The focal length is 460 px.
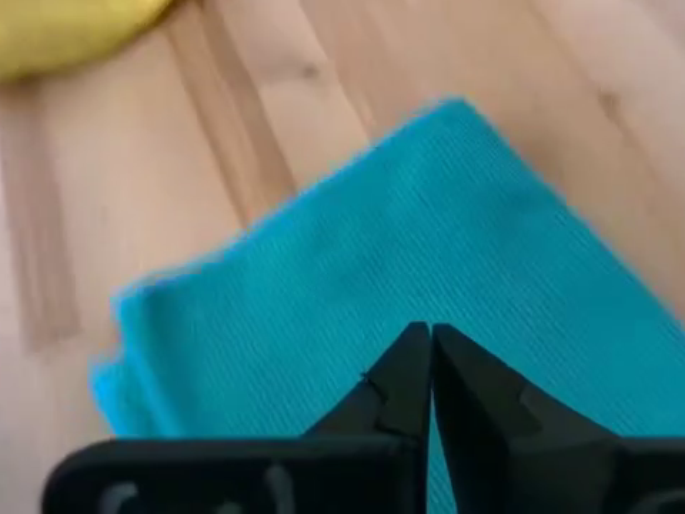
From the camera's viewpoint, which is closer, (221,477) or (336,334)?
(221,477)

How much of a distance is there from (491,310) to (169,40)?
0.564 ft

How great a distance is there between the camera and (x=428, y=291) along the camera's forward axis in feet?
0.474

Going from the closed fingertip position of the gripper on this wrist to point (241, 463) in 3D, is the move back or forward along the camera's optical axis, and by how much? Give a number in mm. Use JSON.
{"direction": "back", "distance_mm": 72}

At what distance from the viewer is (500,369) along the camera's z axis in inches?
3.03

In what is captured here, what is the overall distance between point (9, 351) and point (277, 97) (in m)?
0.124

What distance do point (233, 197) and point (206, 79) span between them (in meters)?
0.058

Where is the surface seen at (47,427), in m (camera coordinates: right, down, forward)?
(-0.085, 0.050, 0.142)

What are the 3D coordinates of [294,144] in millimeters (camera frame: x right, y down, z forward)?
(-17, -41, 174)

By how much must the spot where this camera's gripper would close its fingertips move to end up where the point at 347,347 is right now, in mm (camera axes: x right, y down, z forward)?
(-19, 7, 33)

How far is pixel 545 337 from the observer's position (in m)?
0.135

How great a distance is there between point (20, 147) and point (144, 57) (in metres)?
0.059

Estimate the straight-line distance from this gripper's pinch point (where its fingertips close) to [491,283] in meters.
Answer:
0.046

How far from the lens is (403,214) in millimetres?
156

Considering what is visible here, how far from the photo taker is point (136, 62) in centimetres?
19.9

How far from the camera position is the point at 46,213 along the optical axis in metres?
0.173

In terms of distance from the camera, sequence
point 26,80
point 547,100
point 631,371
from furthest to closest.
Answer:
1. point 26,80
2. point 547,100
3. point 631,371

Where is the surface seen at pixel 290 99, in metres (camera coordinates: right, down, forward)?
(-0.020, -0.061, 0.183)

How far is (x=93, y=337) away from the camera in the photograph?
0.497 feet

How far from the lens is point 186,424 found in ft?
0.447

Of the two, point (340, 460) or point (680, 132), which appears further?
point (680, 132)

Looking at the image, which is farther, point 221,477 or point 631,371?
point 631,371

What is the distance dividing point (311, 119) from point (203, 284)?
73mm

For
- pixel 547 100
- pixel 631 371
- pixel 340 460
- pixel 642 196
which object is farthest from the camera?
pixel 547 100

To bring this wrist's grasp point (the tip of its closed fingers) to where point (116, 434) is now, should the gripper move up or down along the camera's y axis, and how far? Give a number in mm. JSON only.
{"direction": "down", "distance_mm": 31}

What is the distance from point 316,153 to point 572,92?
0.333 ft

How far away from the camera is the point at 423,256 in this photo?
0.150 meters
